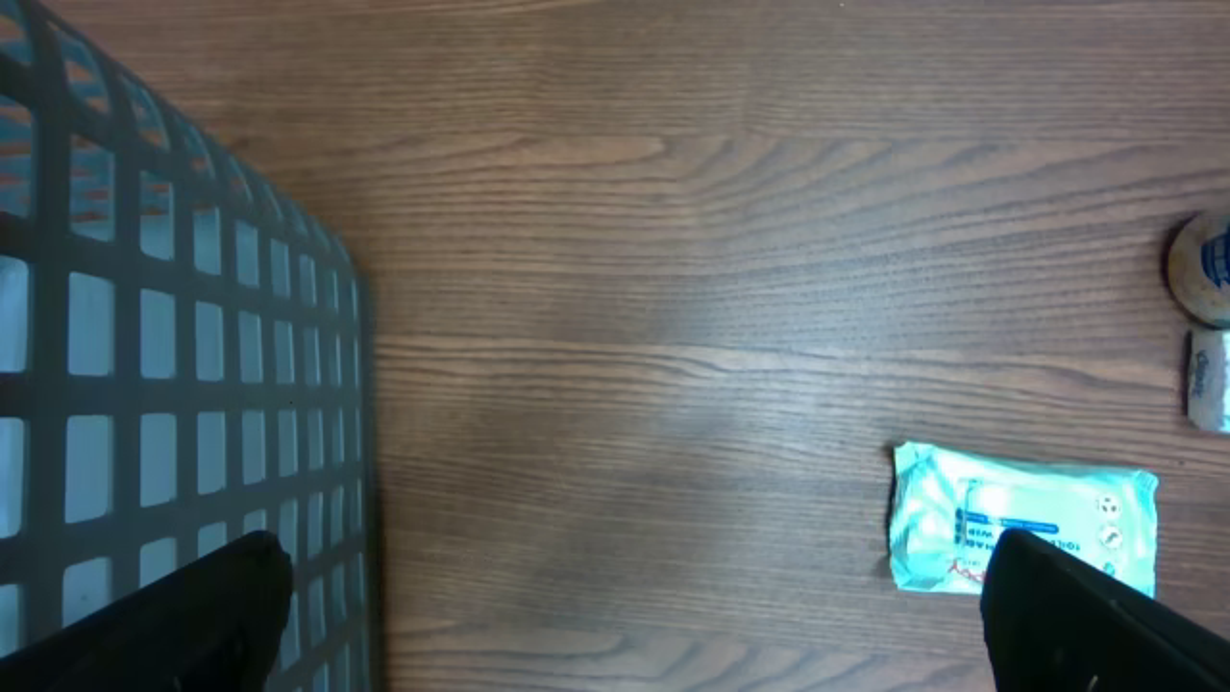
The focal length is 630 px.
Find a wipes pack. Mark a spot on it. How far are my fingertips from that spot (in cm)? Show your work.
Where the fingertips would meet: pixel (611, 568), depth ≈ 9.5 cm
Wipes pack: pixel (967, 496), depth ≈ 31.1 cm
Forward = object depth − fingertip depth = 31.1 − 9.5 = 21.6 cm
Right of the fingertips ≈ 17.7 cm
Down from the fingertips ≈ 4.1 cm
Distance = √(forward² + right² + down²) = √(21.6² + 17.7² + 4.1²) = 28.2 cm
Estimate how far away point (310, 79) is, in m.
0.388
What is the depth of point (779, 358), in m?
0.349
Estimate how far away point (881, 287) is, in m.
0.346
